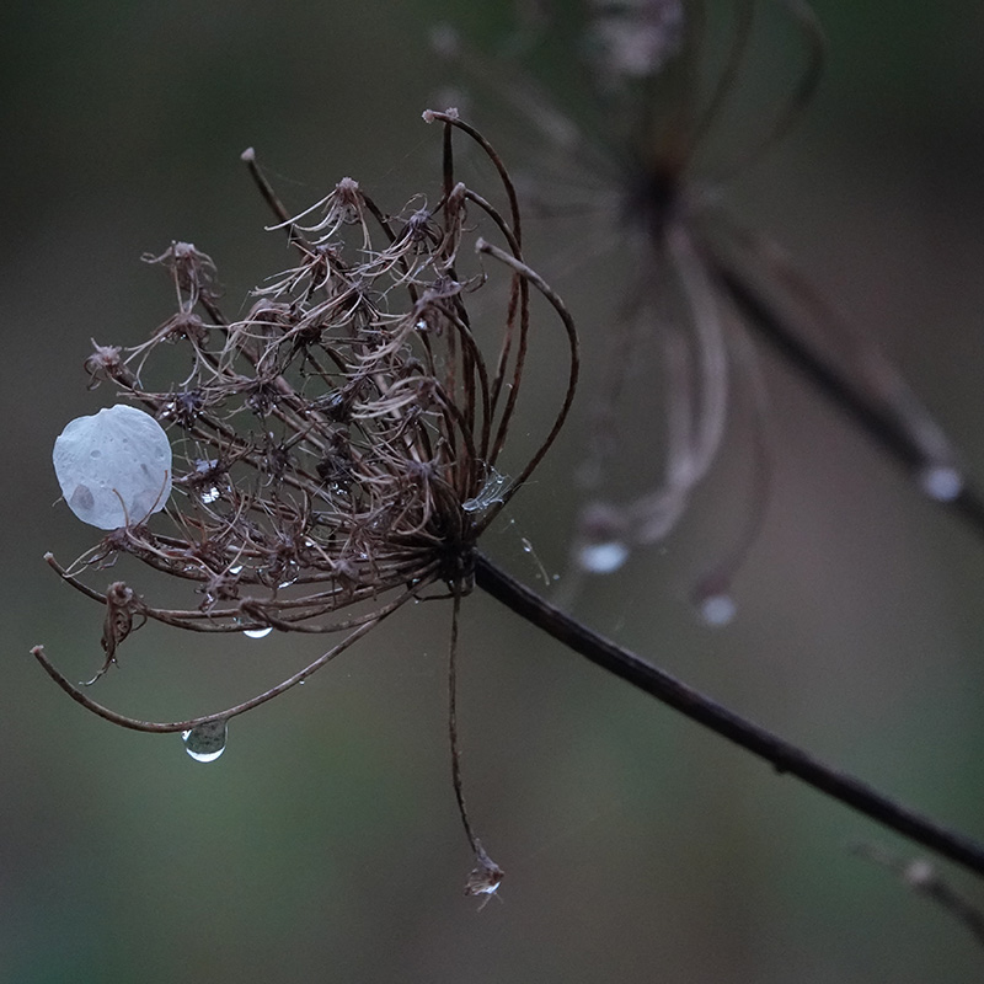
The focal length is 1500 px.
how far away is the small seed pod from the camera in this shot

0.101 m

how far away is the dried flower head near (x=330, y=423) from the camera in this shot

0.104 m

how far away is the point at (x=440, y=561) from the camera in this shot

0.106 m

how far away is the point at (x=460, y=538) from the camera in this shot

0.105 m

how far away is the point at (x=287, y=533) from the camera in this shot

0.105 m

